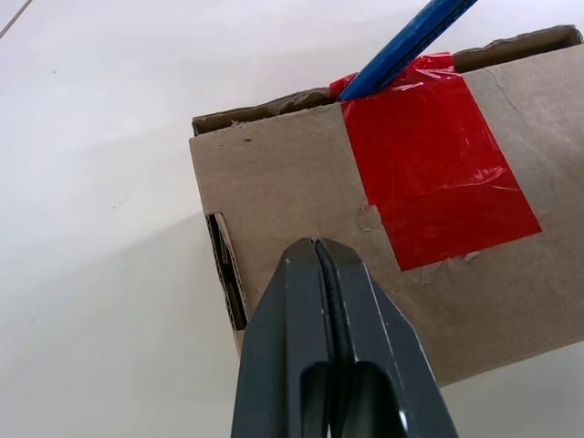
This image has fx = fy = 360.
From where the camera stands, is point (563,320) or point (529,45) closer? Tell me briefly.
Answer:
Point (563,320) is closer.
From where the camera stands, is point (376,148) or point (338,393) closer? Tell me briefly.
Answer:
Point (338,393) is closer.
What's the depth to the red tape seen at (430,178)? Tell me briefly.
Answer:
It's 109 mm away.
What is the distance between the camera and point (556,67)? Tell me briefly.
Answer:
117 mm from the camera.
